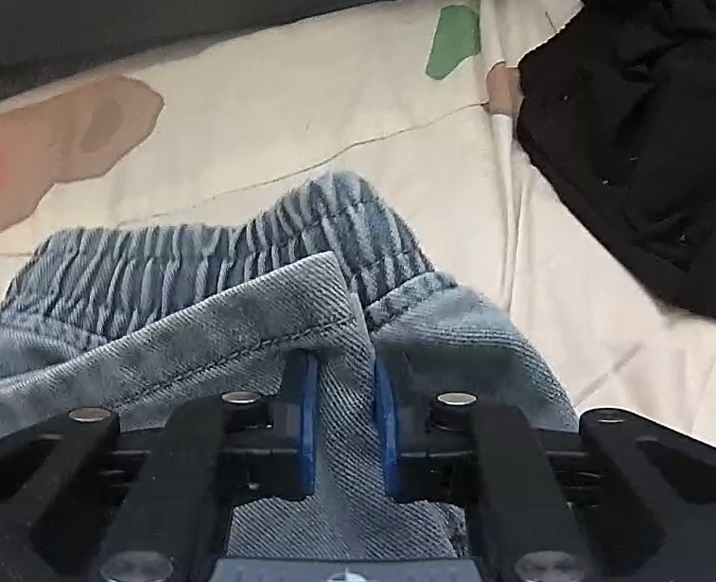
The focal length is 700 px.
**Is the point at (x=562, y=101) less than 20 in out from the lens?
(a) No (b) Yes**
b

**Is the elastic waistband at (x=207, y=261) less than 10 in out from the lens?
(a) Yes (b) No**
a

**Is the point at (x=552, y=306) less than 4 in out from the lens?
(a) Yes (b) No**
b

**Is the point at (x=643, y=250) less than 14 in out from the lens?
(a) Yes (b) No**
a

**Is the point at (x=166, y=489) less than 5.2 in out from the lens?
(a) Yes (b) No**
a

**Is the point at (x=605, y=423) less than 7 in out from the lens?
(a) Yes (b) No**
a

